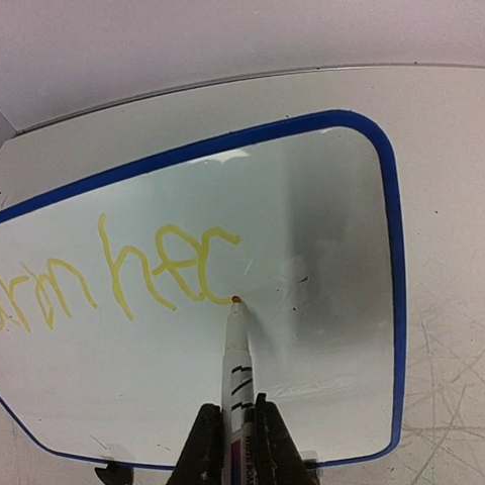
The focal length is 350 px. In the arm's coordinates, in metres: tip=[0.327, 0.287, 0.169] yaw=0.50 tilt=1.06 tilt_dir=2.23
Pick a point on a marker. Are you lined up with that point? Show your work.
Marker: pixel (237, 391)
Spot straight below the gripper: (292, 427)
Gap right in the image ≈ 0.000 m
Gap up in the image ≈ 0.007 m
Image right, in the arm's axes = (cos(yaw), sin(yaw)) = (cos(0.50), sin(0.50)) = (0.878, 0.479)
Image up, in the arm's axes = (-sin(yaw), cos(yaw)) = (-0.479, 0.878)
Move = gap right × image right + gap up × image up = 0.000 × (0.878, 0.479) + 0.007 × (-0.479, 0.878) = (-0.003, 0.006) m
New position = tip + move = (0.327, 0.287) + (-0.003, 0.006) = (0.324, 0.293) m
Length of the move = √((-0.003)² + 0.006²) = 0.007 m
Lined up (within 0.02 m)? 0.007 < 0.02, so yes
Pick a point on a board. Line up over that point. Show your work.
Board: pixel (89, 292)
Spot straight below the gripper: (292, 427)
Gap right in the image ≈ -0.083 m
Gap up in the image ≈ 0.059 m
Image right, in the arm's axes = (cos(yaw), sin(yaw)) = (cos(0.50), sin(0.50)) = (0.878, 0.479)
Image up, in the arm's axes = (-sin(yaw), cos(yaw)) = (-0.479, 0.878)
Move = gap right × image right + gap up × image up = -0.083 × (0.878, 0.479) + 0.059 × (-0.479, 0.878) = (-0.101, 0.012) m
New position = tip + move = (0.327, 0.287) + (-0.101, 0.012) = (0.226, 0.299) m
Length of the move = √((-0.101)² + 0.012²) = 0.102 m
Lined up already (within 0.02 m)? 0.102 ≥ 0.02, so no
